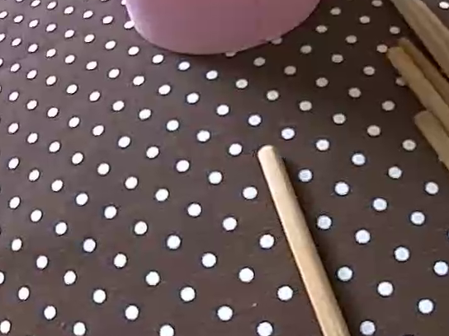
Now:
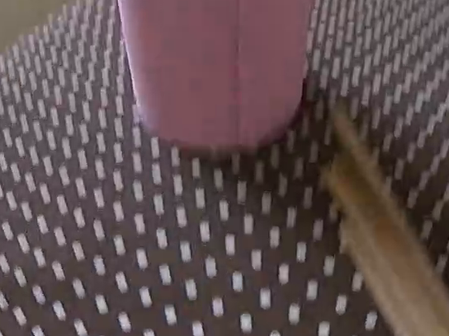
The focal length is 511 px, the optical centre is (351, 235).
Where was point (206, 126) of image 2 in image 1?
[220, 20]
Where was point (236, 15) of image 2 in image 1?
out of view
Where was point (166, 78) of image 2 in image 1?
out of view
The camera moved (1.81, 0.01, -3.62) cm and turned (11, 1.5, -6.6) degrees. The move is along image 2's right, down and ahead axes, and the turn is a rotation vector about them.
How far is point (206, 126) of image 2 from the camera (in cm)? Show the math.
Same point in image 1: (220, 20)
Lens distortion: too large to triangulate
Depth by eye ≈ 21.5 cm
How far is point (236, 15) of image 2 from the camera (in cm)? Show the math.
Same point in image 1: out of view, so can't triangulate
Depth by eye ≈ 17.1 cm
